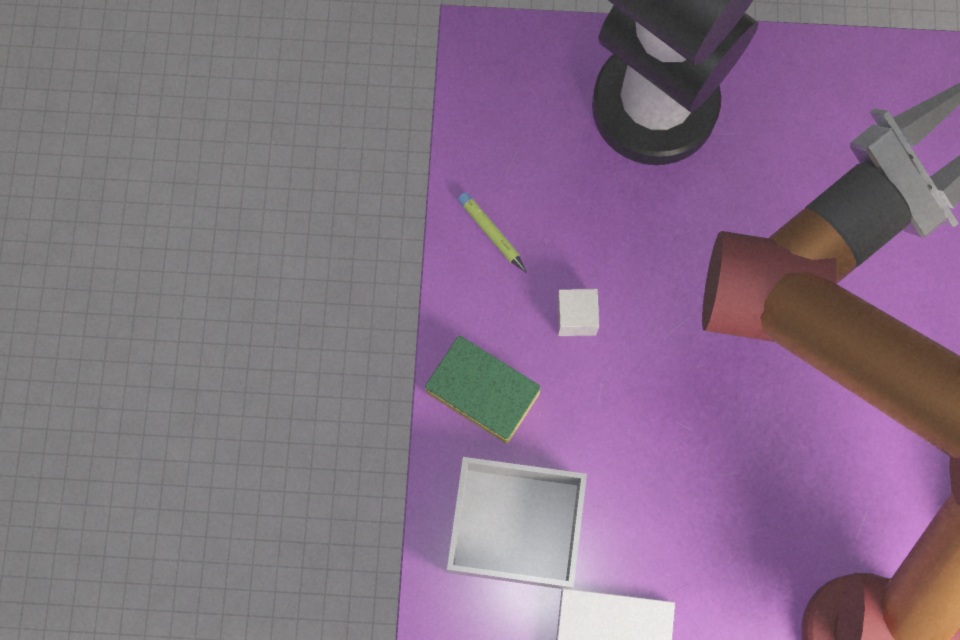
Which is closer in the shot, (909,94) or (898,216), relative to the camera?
(898,216)

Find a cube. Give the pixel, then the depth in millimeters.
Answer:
(577, 312), 1379 millimeters

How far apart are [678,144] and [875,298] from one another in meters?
0.268

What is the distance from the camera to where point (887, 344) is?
102.4 cm

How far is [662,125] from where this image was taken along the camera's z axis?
1.424m

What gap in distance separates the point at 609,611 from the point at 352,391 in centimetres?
103.0

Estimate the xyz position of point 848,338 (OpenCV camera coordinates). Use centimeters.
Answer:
(29.0, 1.5, 104.5)

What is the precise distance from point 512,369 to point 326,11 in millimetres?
1284

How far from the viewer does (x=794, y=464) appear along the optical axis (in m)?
1.380

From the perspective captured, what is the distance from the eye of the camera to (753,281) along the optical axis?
1107 millimetres

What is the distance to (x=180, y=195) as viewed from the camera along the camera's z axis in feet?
7.747

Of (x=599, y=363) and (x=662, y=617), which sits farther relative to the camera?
(x=599, y=363)

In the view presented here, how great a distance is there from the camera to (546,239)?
1440 mm

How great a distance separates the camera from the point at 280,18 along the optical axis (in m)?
2.446

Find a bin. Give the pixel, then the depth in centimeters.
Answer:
(517, 523), 136.3 centimeters

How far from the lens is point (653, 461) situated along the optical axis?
1.381 m

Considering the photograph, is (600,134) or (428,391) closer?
(428,391)

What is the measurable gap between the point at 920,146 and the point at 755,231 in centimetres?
21.2

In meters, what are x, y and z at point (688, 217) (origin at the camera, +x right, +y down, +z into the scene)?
(0.227, -0.112, 1.446)
